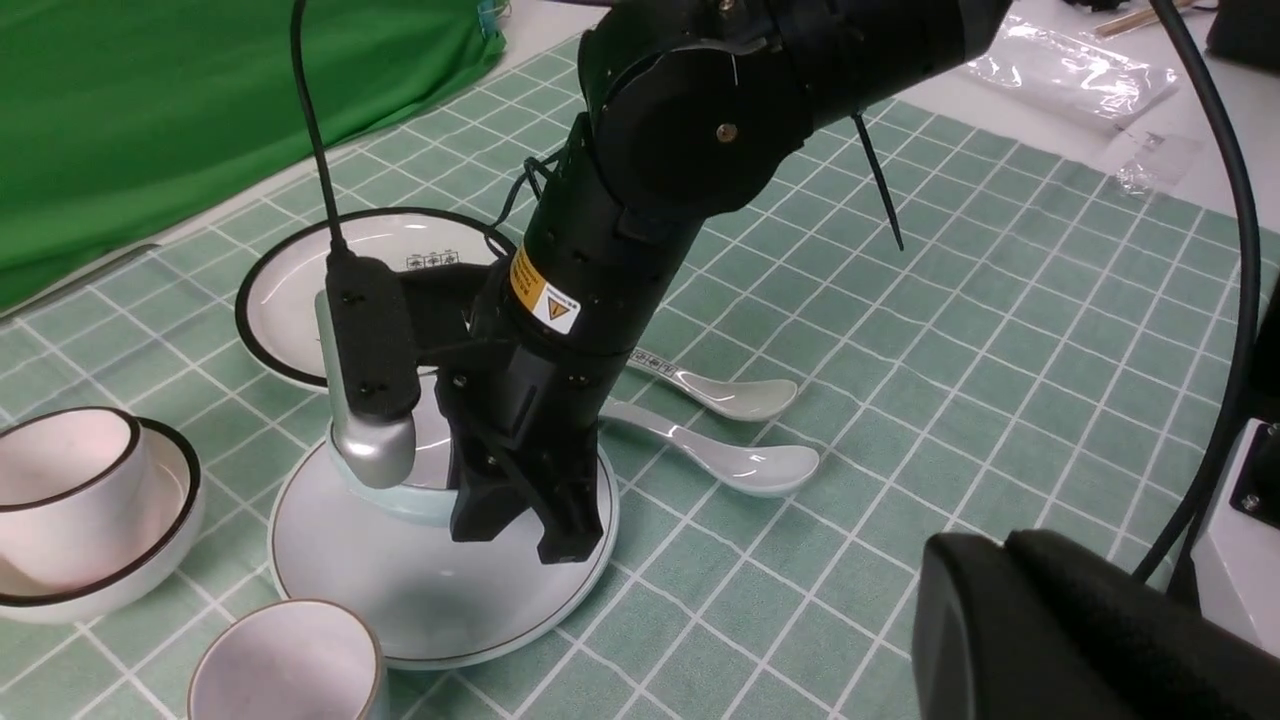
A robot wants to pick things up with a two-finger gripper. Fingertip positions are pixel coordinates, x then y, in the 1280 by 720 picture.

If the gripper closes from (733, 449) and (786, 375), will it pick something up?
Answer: Yes

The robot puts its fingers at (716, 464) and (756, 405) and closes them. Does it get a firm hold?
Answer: No

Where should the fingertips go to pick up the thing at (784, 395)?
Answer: [[730, 445], [774, 373]]

